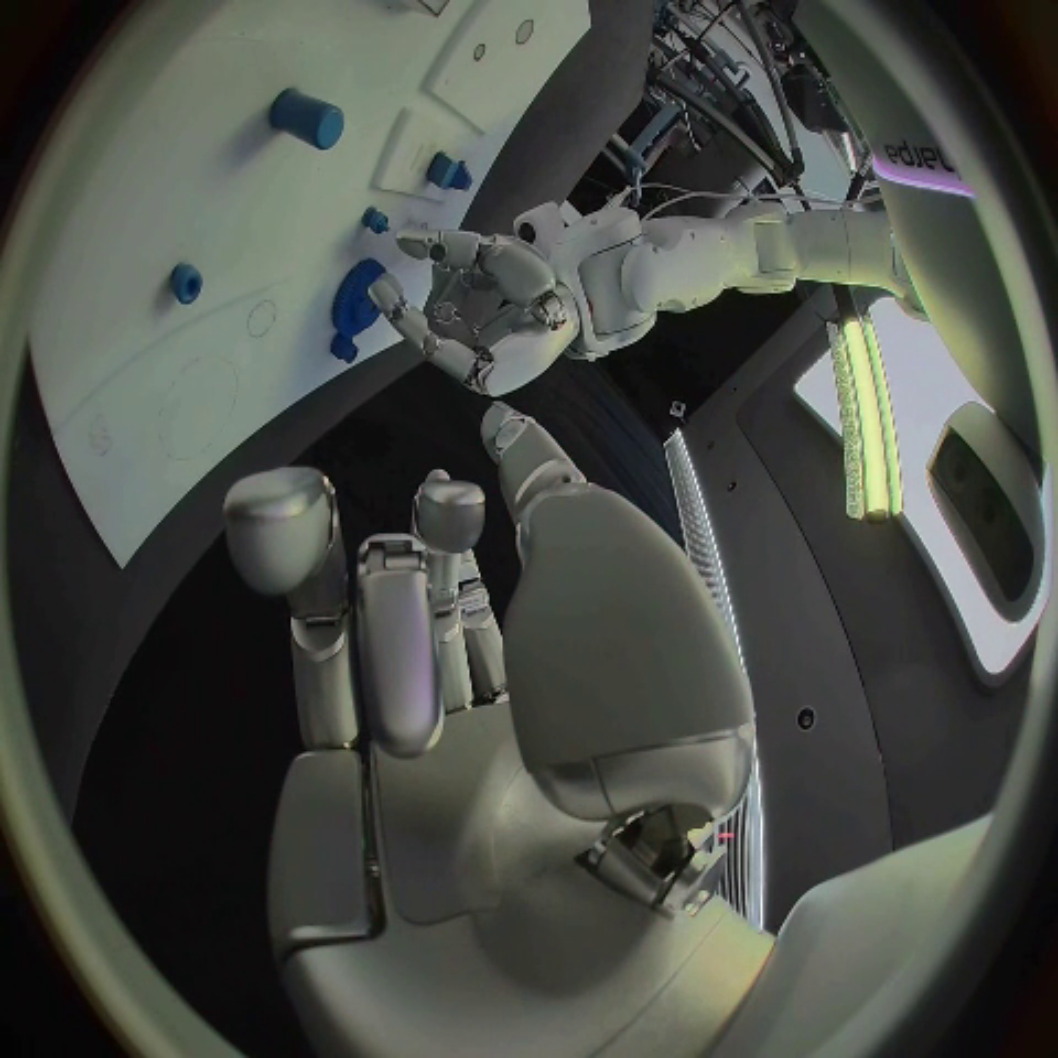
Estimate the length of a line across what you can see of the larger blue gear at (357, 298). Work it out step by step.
Real span ≈ 5.6 cm
Opposite edges: (351, 337), (363, 260)
Span in pixels = √((363 - 351)² + (337 - 260)²) = 78 px
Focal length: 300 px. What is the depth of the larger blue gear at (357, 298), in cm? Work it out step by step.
Distance from the camera = focal length · real span / span in pixels = 300 · 5.6 / 78 = 21.5 cm
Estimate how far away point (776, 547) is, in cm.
135.8
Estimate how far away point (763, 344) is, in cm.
203.8
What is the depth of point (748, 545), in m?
1.540
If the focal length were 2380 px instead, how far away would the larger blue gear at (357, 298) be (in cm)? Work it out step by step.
Distance from the camera = focal length · real span / span in pixels = 2380 · 5.6 / 78 = 170.9 cm
